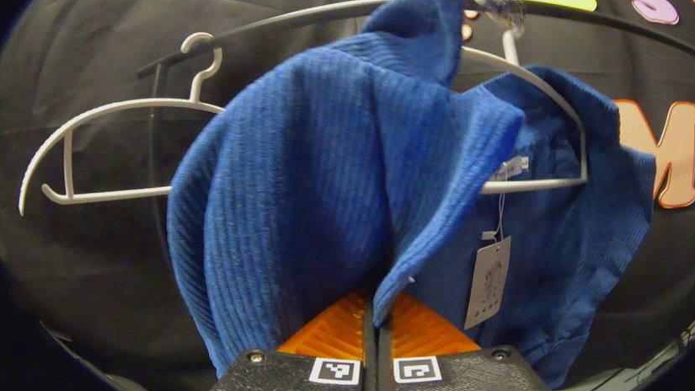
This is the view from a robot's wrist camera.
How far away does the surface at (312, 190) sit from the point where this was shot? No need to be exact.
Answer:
It's 10 centimetres away.
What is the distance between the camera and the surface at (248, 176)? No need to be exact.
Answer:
9 centimetres.
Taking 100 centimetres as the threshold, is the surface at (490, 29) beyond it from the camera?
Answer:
no
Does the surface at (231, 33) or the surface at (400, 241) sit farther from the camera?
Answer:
The surface at (231, 33) is farther.
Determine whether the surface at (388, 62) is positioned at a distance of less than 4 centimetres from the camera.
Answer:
no
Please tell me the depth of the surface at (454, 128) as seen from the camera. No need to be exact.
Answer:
9 centimetres.
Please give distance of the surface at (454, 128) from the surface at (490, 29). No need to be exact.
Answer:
About 69 centimetres apart.
